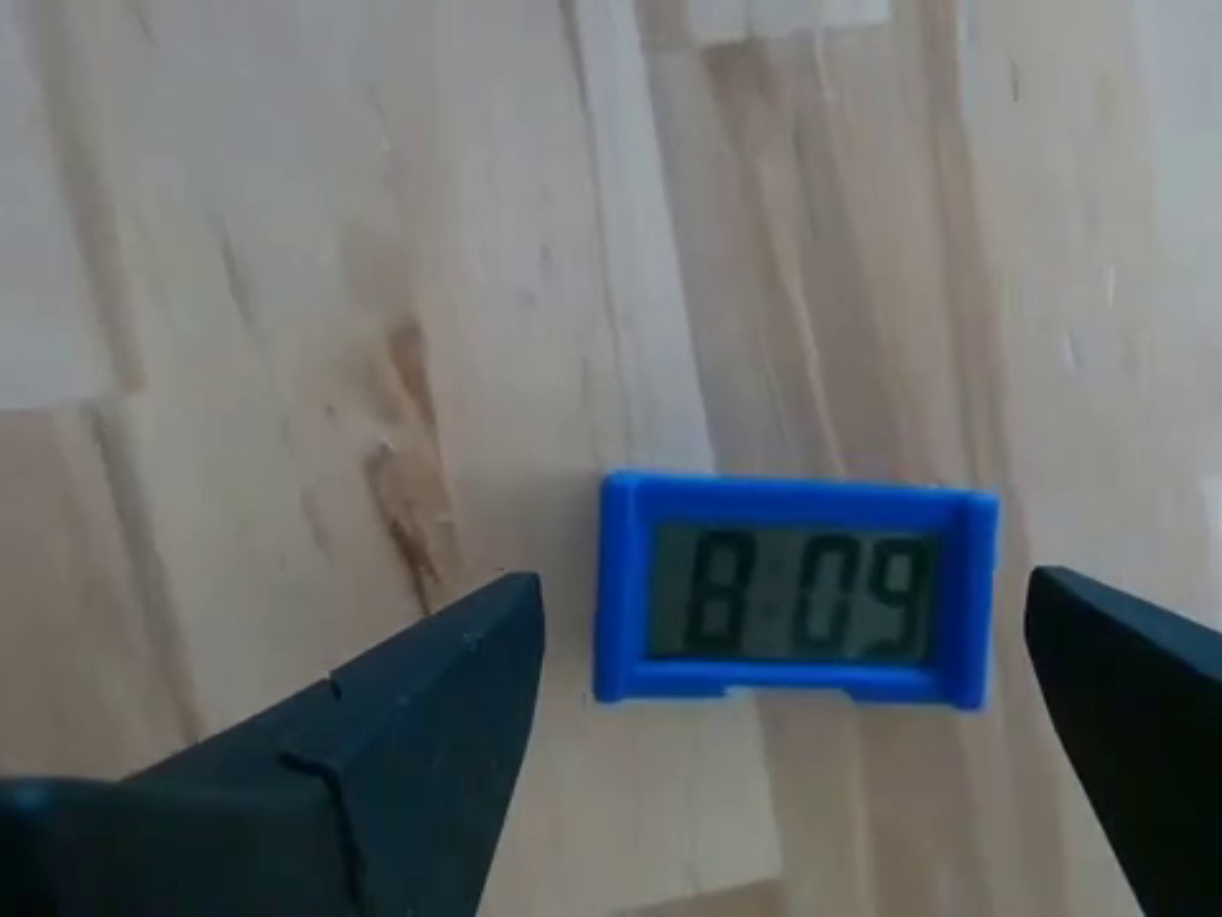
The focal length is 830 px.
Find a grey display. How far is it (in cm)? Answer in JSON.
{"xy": [795, 592], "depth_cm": 13.0}
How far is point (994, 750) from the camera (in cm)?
15.0
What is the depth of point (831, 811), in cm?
14.7
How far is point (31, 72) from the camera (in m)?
0.131
